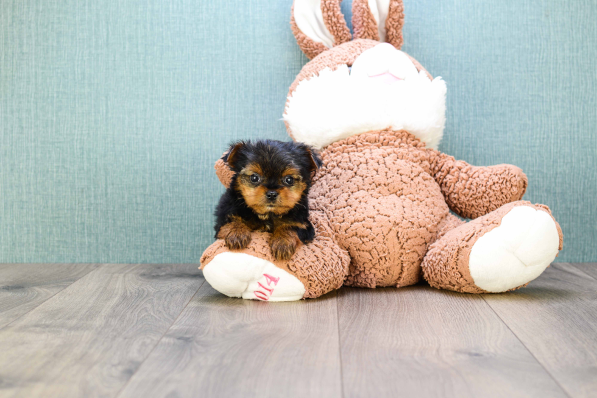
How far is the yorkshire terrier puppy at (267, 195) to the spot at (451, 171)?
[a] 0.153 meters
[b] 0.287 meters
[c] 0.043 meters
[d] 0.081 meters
[b]
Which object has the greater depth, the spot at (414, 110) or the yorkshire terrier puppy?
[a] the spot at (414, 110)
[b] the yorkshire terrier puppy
[a]
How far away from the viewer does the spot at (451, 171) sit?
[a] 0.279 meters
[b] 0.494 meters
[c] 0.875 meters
[c]
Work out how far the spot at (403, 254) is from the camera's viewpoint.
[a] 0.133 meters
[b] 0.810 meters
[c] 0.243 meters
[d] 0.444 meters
[b]
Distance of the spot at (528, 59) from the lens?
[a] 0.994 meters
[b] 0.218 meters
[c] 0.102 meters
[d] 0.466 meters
[a]
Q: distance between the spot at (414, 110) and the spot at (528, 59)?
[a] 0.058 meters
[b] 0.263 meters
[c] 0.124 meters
[b]
